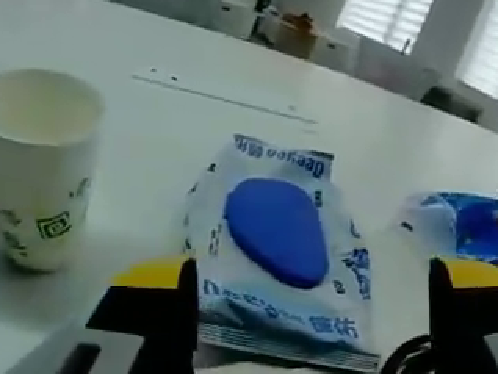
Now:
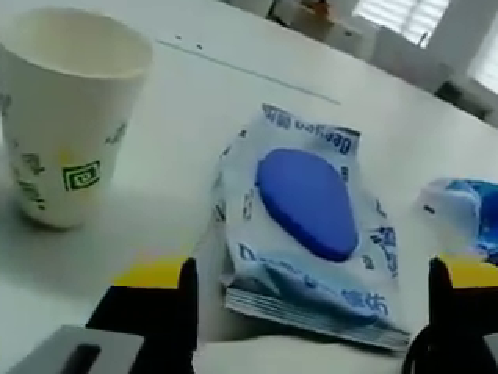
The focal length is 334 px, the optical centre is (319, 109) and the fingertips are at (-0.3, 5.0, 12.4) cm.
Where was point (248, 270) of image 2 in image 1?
[210, 304]
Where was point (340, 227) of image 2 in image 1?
[310, 254]
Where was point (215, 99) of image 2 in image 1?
[188, 133]
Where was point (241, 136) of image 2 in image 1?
[210, 171]
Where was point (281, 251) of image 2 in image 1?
[247, 282]
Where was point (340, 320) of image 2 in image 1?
[306, 346]
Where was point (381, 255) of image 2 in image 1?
[352, 279]
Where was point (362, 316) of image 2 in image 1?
[328, 342]
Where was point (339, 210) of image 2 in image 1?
[309, 236]
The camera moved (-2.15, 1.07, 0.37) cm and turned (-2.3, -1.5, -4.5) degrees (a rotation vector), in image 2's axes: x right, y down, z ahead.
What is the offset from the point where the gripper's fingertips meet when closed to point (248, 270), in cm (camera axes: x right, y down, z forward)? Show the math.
Same point in image 1: (210, 304)
Lens distortion: too large to triangulate
Estimated depth ≈ 12.1 cm
Right of the camera ≈ -2.9 cm
Down from the camera ≈ 6.5 cm
Offset = (right, down, depth) - fingertips = (-2.9, 6.5, 12.1) - (-0.3, 5.0, 12.4) = (-2.6, 1.5, -0.3) cm
Between the fingers? maybe
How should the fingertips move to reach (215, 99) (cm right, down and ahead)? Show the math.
Same point in image 1: (188, 133)
Lens distortion: too large to triangulate
Estimated depth ≈ 32.0 cm
Right of the camera ≈ -10.4 cm
Down from the camera ≈ -1.0 cm
Offset = (right, down, depth) - fingertips = (-10.4, -1.0, 32.0) - (-0.3, 5.0, 12.4) = (-10.1, -6.0, 19.6) cm
Between the fingers? no
